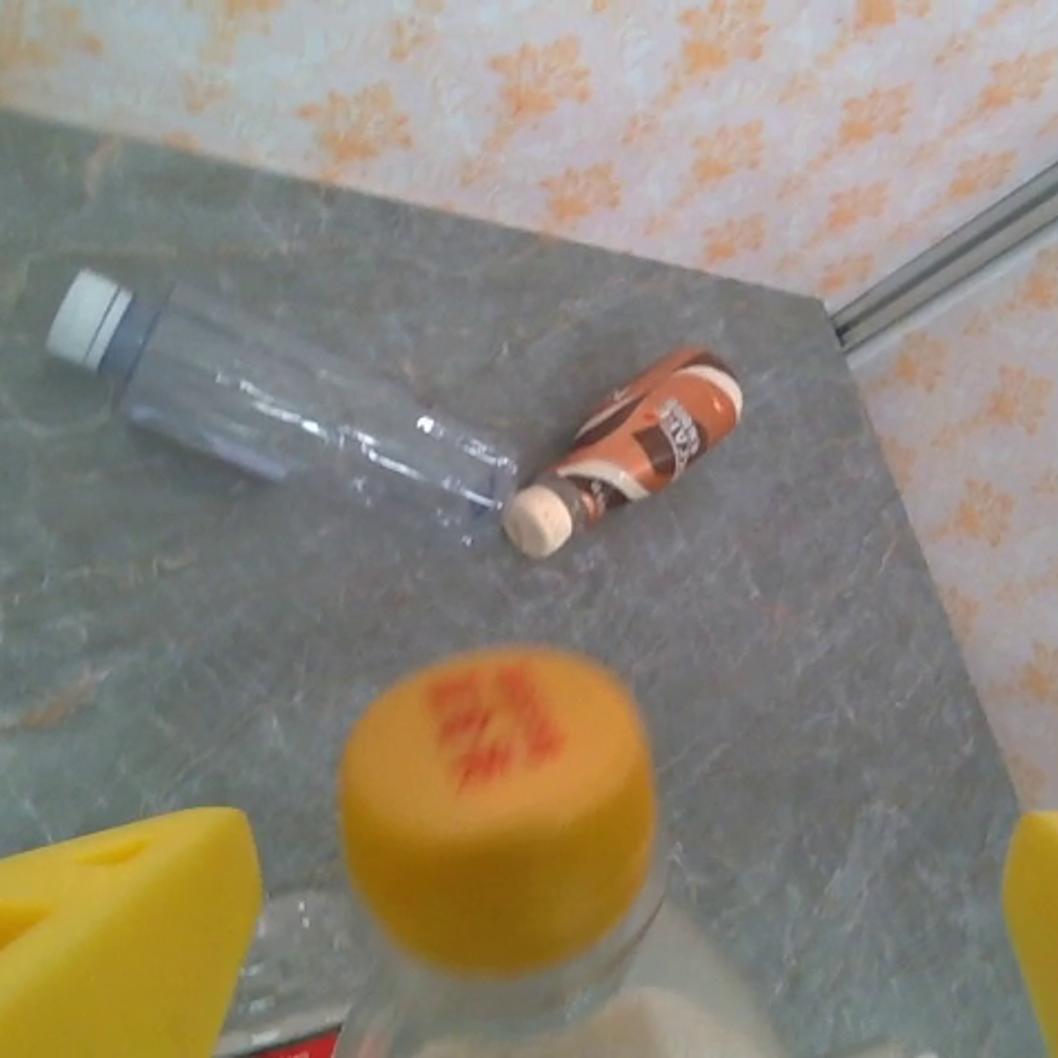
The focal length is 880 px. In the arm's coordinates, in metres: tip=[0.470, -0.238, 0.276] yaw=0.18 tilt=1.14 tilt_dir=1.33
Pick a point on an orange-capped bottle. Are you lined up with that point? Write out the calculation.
Orange-capped bottle: pixel (501, 803)
Going straight down, the gripper lands at: (82, 969)
Gap right in the picture ≈ -0.023 m (measured parallel to the ground, though from here the point appears right of the landing spot)
Gap up in the picture ≈ 0.000 m
Picture right, in the arm's axes = (cos(yaw), sin(yaw)) = (cos(0.18), sin(0.18)) = (0.984, 0.179)
Picture up, in the arm's axes = (-sin(yaw), cos(yaw)) = (-0.179, 0.984)
Move = gap right × picture right + gap up × picture up = -0.023 × (0.984, 0.179) + 0.000 × (-0.179, 0.984) = (-0.023, -0.004) m
Target = tip + move = (0.470, -0.238) + (-0.023, -0.004) = (0.447, -0.242) m
Length of the move = √((-0.023)² + (-0.004)²) = 0.023 m
Lined up (within 0.02 m)? 0.023 ≥ 0.02, so no
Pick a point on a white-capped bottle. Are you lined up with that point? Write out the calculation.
White-capped bottle: pixel (285, 401)
Going straight down, the gripper lands at: (82, 969)
Gap right in the picture ≈ 0.006 m
Gap up in the picture ≈ 0.191 m
Picture right, in the arm's axes = (cos(yaw), sin(yaw)) = (cos(0.18), sin(0.18)) = (0.984, 0.179)
Picture up, in the arm's axes = (-sin(yaw), cos(yaw)) = (-0.179, 0.984)
Move = gap right × picture right + gap up × picture up = 0.006 × (0.984, 0.179) + 0.191 × (-0.179, 0.984) = (-0.028, 0.189) m
Target = tip + move = (0.470, -0.238) + (-0.028, 0.189) = (0.442, -0.049) m
Length of the move = √((-0.028)² + 0.189²) = 0.191 m
Lined up (within 0.02 m)? 0.191 ≥ 0.02, so no
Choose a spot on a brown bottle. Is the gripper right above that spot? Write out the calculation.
Brown bottle: pixel (641, 447)
Going straight down, the gripper lands at: (82, 969)
Gap right in the picture ≈ 0.181 m
Gap up in the picture ≈ 0.244 m
Picture right, in the arm's axes = (cos(yaw), sin(yaw)) = (cos(0.18), sin(0.18)) = (0.984, 0.179)
Picture up, in the arm's axes = (-sin(yaw), cos(yaw)) = (-0.179, 0.984)
Move = gap right × picture right + gap up × picture up = 0.181 × (0.984, 0.179) + 0.244 × (-0.179, 0.984) = (0.134, 0.272) m
Target = tip + move = (0.470, -0.238) + (0.134, 0.272) = (0.604, 0.034) m
Length of the move = √(0.134² + 0.272²) = 0.303 m
Lined up (within 0.02 m)? 0.303 ≥ 0.02, so no
